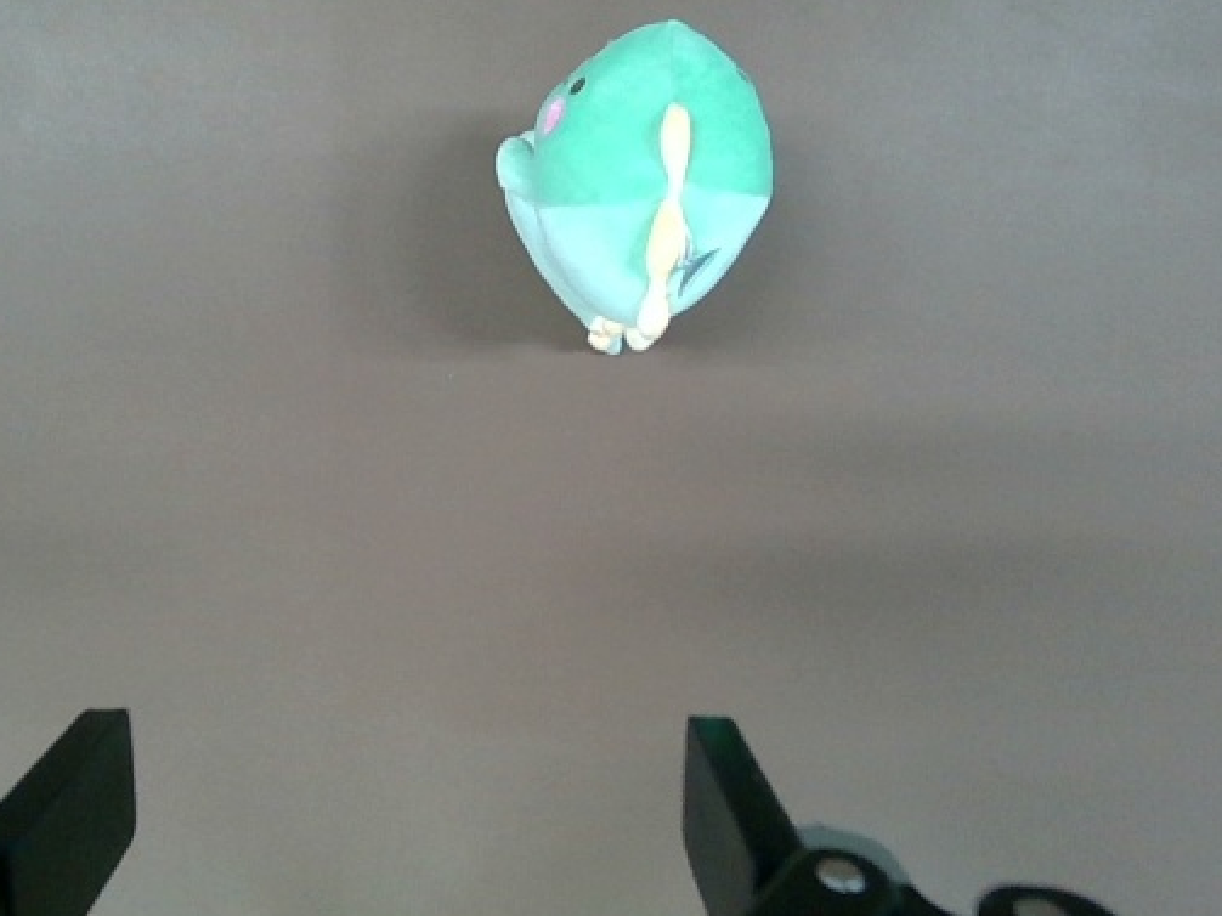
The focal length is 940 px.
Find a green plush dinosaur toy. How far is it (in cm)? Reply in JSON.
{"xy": [637, 176], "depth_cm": 38.5}
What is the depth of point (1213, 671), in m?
0.591
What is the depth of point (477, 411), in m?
0.574
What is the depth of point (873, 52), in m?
0.530
